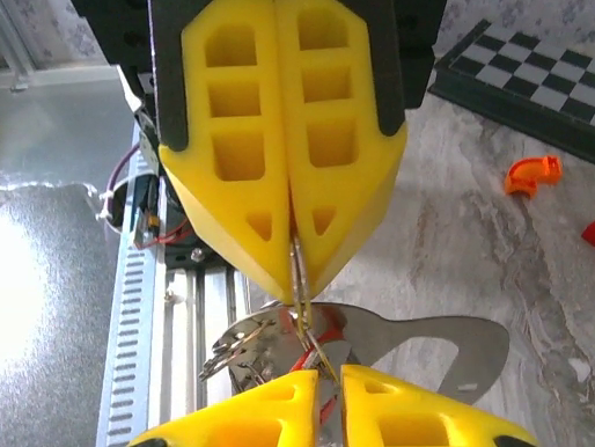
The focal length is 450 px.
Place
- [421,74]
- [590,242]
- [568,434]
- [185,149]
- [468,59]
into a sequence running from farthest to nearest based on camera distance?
[468,59]
[590,242]
[568,434]
[421,74]
[185,149]

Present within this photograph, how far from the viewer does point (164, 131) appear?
9.1 centimetres

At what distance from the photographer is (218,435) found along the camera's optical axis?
72 mm

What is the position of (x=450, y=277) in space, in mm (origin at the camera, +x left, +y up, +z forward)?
(-158, -55, 458)

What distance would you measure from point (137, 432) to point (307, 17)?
1.240ft

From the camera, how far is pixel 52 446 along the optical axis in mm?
373

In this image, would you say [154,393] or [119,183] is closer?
[154,393]

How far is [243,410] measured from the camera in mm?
74

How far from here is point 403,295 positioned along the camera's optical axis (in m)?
0.447

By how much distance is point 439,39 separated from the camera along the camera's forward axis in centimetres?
76.3

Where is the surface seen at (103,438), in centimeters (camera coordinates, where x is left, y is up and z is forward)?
(15.7, -17.4, 37.5)

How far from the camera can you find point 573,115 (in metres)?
0.555

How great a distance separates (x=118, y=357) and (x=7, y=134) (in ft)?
1.206

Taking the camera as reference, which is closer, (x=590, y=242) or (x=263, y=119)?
(x=263, y=119)

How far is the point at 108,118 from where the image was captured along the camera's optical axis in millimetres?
623

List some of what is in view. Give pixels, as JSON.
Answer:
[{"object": "keys", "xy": [225, 354]}, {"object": "keyring", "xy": [301, 316]}]

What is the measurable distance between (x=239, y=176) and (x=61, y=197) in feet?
1.664
